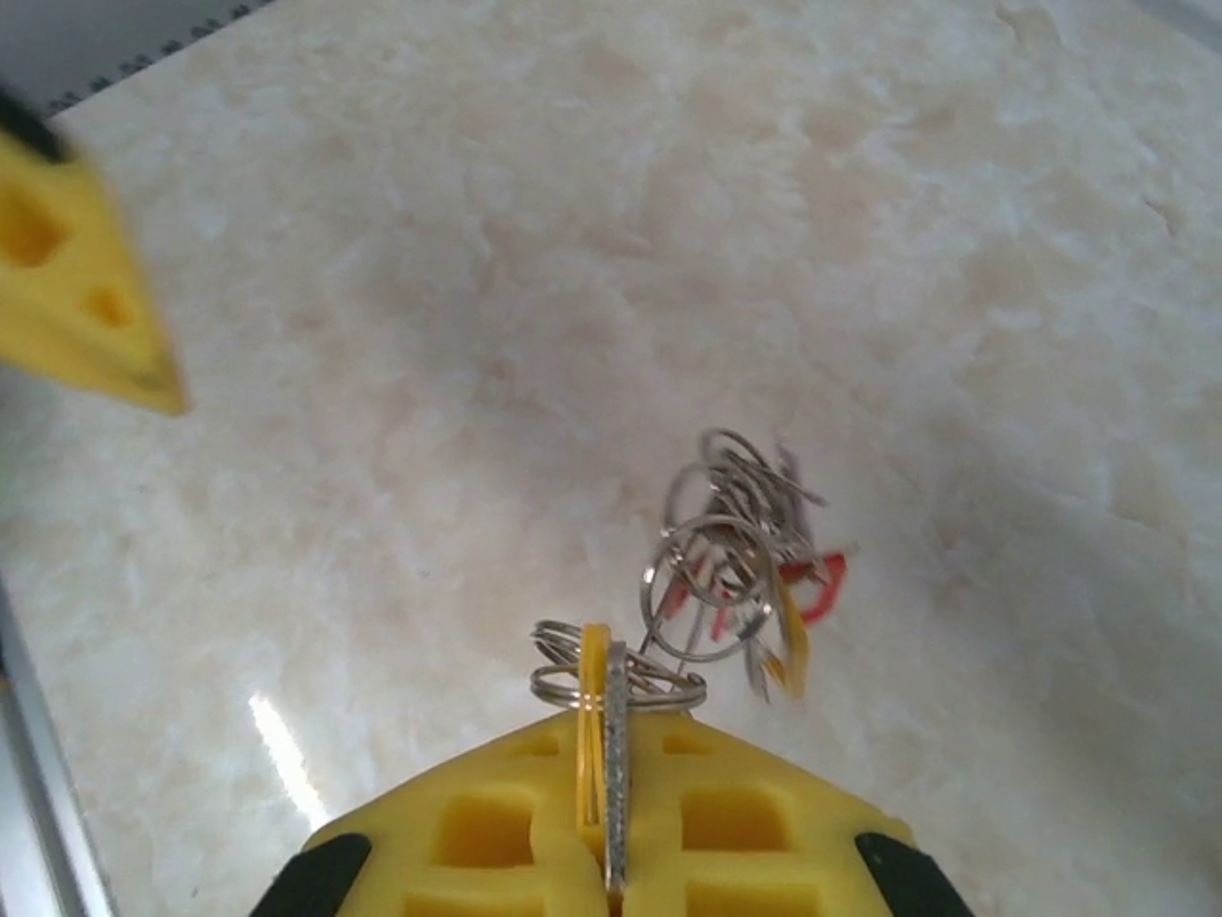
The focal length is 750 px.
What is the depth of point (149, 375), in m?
0.112
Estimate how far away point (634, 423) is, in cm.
36.8
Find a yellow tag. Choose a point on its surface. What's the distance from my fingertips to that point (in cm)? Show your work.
Where the fingertips would meet: at (616, 750), depth ≈ 9.3 cm
Yellow tag: at (596, 635), depth ≈ 7.8 cm
Forward = object depth - fingertip depth = 7.8 - 9.3 = -1.5 cm
Right of the fingertips ≈ -0.2 cm
Down from the fingertips ≈ -1.8 cm
Straight-line distance = √(forward² + right² + down²) = √((-1.5)² + (-0.2)² + (-1.8)²) = 2.4 cm
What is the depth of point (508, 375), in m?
0.386
